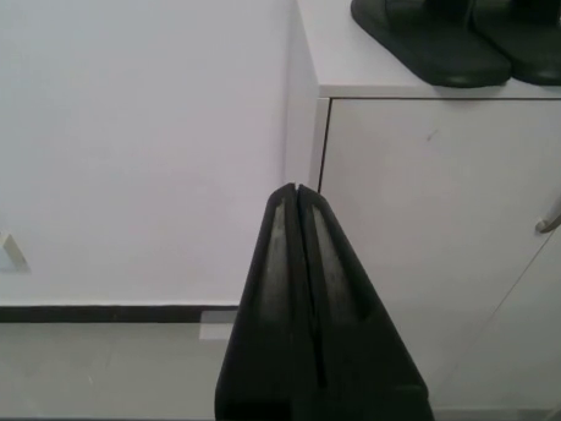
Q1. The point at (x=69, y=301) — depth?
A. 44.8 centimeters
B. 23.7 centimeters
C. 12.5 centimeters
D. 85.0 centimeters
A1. D

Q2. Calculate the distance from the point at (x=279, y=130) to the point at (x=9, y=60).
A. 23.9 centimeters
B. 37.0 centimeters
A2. B

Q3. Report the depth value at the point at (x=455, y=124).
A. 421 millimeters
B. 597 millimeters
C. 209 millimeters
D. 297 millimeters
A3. D

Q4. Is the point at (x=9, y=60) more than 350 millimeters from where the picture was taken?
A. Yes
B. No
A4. A

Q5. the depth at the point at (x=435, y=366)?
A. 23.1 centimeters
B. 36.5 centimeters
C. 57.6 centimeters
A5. C

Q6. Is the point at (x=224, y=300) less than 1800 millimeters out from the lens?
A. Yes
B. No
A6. A

